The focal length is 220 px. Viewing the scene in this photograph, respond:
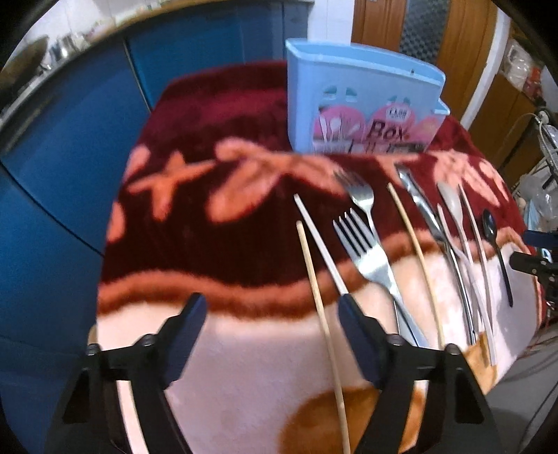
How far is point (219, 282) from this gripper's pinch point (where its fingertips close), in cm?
4.3

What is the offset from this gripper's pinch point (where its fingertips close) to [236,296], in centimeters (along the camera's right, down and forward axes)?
(-2.5, 0.5, 1.4)

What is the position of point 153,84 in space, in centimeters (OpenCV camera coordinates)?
(-32.3, -41.4, 39.6)

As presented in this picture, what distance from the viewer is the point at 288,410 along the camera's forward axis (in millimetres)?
108

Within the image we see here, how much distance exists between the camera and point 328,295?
0.14m

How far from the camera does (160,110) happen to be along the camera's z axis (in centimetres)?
27.3

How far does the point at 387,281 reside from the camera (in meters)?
0.14

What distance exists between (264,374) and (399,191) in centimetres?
19.4

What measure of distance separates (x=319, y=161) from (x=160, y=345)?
0.20m

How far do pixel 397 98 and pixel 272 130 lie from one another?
151mm

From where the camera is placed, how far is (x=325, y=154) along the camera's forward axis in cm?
20.5

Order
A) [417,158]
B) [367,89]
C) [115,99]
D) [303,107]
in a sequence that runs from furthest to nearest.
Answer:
[115,99] > [417,158] > [303,107] > [367,89]

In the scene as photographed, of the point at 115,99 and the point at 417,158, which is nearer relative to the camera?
the point at 417,158

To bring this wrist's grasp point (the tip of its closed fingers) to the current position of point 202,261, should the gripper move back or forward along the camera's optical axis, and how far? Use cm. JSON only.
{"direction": "forward", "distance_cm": 2.6}

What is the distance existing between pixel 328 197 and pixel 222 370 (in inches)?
6.17

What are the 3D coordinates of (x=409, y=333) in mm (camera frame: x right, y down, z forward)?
(98, 68, 124)

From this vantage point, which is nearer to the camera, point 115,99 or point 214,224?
point 214,224

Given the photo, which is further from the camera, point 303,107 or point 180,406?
point 303,107

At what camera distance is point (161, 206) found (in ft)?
0.59

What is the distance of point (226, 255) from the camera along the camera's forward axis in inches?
6.20

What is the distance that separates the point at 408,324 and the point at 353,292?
0.167 ft

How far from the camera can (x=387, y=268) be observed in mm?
146

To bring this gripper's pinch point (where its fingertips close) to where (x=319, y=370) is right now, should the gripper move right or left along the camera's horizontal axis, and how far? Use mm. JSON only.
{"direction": "right", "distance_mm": 30}

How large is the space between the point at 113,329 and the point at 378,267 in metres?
0.22

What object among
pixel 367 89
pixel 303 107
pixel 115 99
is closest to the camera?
pixel 367 89

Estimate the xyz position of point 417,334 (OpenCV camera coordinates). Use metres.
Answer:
(0.106, 0.070, 0.122)

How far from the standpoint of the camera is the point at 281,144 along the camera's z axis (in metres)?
0.23
